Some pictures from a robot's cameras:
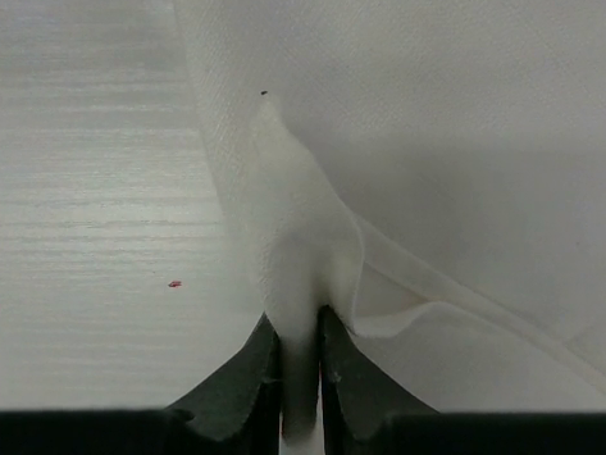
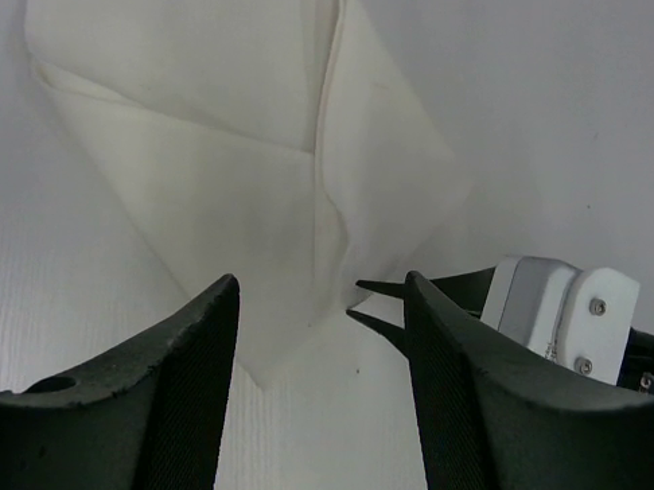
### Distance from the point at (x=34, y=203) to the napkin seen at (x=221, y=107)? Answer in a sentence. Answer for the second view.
I'd say 0.130 metres.

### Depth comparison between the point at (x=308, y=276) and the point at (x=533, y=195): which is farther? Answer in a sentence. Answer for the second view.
The farther one is the point at (x=533, y=195).

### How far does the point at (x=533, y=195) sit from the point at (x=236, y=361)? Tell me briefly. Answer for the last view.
Close to 0.301 metres.

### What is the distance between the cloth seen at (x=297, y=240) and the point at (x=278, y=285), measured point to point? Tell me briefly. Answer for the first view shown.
Straight line: 0.014 metres.

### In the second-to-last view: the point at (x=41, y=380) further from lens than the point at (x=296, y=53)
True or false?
true

